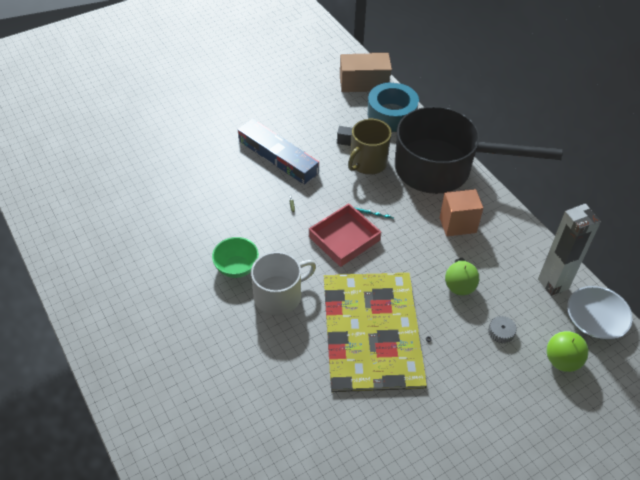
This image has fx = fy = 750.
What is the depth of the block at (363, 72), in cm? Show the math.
True size ≈ 11.6 cm
Edge pixels: (340, 72), (390, 72)
Apparent size = 390 − 340 = 50 px
Distance from the camera = focal length × true size ÷ apparent size = 750 × 11.6 ÷ 50 = 174.0 cm
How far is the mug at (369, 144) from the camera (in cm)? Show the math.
True size ≈ 11.6 cm
Edge pixels: (366, 173), (373, 119)
Apparent size = √((373 − 366)² + (173 − 119)²) = 54 px
Distance from the camera = focal length × true size ÷ apparent size = 750 × 11.6 ÷ 54 = 161.1 cm
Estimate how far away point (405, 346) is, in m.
1.337
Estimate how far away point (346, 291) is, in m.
1.410
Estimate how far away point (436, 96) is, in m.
3.193
